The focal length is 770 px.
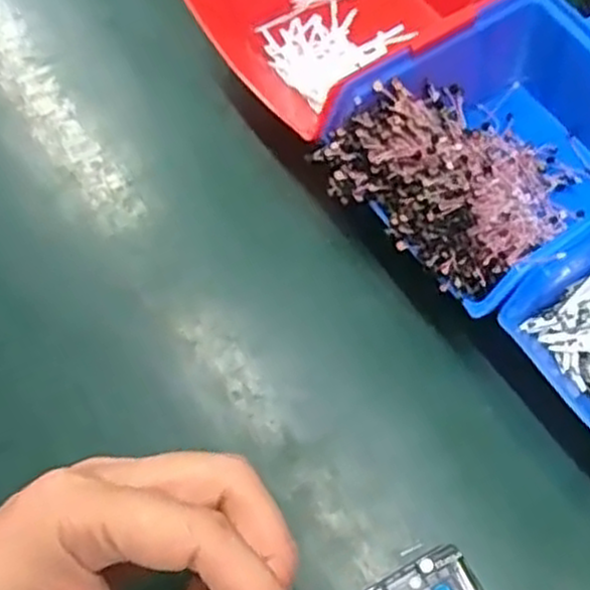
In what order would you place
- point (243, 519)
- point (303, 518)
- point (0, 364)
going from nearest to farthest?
point (243, 519), point (303, 518), point (0, 364)

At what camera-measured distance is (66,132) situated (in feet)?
1.442

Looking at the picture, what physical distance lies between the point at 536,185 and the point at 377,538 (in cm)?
19.3

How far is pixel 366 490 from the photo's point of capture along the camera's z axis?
0.339 m

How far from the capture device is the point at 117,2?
0.475 m

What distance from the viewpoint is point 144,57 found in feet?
1.501

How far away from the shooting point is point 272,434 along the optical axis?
0.356 m

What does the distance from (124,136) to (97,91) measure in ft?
0.112

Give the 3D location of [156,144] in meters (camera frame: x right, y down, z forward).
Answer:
(-0.071, -0.078, 0.433)

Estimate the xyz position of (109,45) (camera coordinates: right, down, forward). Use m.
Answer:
(-0.100, -0.136, 0.464)

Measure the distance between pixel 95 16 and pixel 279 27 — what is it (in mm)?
104

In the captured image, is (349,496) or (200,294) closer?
(349,496)

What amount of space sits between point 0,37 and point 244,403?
257 millimetres

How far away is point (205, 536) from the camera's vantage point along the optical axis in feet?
0.745

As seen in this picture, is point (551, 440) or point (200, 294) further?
point (200, 294)

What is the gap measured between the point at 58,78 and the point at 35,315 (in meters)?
0.147

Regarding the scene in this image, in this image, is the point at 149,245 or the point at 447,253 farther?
the point at 149,245

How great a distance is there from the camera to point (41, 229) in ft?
1.355

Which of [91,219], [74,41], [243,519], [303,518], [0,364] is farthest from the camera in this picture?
[74,41]

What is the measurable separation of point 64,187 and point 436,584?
272 millimetres

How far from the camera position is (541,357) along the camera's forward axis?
341 mm

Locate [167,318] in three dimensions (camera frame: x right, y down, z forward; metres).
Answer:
(-0.059, 0.012, 0.383)

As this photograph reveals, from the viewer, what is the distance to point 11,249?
1.336 ft
